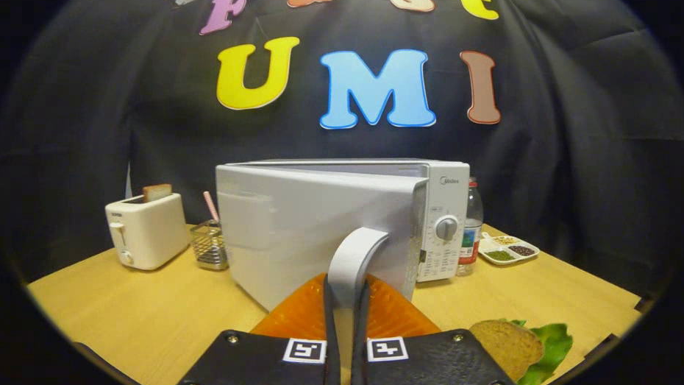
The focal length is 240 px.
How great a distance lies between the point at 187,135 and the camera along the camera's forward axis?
0.719 metres

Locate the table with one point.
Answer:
(148, 319)

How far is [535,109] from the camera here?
0.615 meters

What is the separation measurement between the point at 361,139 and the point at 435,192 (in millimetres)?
396

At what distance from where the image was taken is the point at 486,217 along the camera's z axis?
0.715 m

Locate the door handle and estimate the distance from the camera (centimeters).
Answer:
[354, 256], 12.5 centimeters

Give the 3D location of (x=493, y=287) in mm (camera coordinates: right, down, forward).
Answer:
(263, 196, 333)

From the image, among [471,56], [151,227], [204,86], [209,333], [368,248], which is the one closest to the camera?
[368,248]

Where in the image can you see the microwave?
(340, 223)

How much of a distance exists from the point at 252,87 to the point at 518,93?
93.7 centimetres

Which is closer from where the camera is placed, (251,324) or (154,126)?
(251,324)

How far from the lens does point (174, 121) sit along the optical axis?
709 millimetres

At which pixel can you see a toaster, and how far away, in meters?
(145, 230), 0.360 meters

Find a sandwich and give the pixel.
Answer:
(519, 348)

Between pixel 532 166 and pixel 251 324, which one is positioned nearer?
pixel 251 324

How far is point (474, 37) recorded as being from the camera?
0.609m

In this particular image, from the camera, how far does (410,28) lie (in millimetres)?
628

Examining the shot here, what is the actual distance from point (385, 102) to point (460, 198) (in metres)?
0.455

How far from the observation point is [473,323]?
0.255 metres

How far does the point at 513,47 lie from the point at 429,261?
971 mm

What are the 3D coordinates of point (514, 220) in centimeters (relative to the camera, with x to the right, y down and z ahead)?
(61.6, 12.4, 70.1)

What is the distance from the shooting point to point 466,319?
26.7 cm
